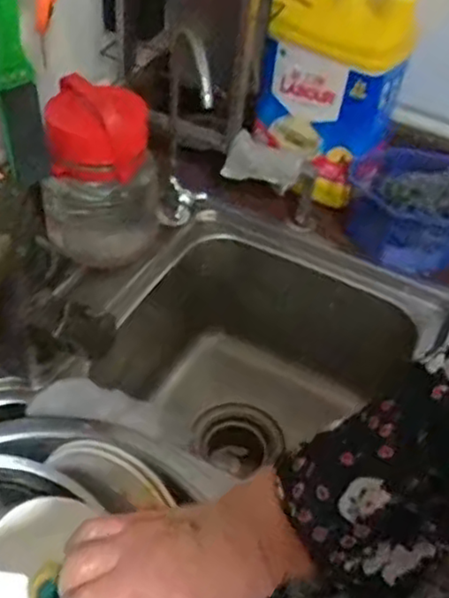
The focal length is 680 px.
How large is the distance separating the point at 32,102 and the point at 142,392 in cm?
53.3

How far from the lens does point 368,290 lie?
76.8 centimetres

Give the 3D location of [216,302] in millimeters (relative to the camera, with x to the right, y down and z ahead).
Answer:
(-10, 5, 869)

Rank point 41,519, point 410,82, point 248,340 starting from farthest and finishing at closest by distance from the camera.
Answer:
1. point 248,340
2. point 410,82
3. point 41,519

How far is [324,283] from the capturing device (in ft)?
2.566

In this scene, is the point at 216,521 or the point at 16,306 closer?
the point at 216,521

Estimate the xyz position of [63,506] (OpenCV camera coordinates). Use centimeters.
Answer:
(-12.9, 16.6, 53.5)

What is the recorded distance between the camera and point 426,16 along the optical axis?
629 millimetres

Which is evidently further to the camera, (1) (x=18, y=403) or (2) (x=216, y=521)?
(1) (x=18, y=403)

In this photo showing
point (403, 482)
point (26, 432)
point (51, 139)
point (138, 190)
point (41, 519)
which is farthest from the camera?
point (138, 190)

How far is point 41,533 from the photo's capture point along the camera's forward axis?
1.695ft

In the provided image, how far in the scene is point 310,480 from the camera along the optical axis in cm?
36.2

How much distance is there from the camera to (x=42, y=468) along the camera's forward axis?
1.874ft

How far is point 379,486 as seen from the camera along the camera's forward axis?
0.350 meters

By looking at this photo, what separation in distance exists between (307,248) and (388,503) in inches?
18.75

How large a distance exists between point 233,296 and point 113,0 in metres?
0.367

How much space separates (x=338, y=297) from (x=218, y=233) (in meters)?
0.157

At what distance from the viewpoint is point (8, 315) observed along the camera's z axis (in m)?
0.582

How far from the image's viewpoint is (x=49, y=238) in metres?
0.705

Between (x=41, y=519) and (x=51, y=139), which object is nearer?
(x=41, y=519)

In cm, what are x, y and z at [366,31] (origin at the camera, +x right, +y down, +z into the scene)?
(15.9, -30.2, 78.7)

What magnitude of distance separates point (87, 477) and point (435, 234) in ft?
1.429

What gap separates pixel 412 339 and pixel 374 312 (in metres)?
0.054
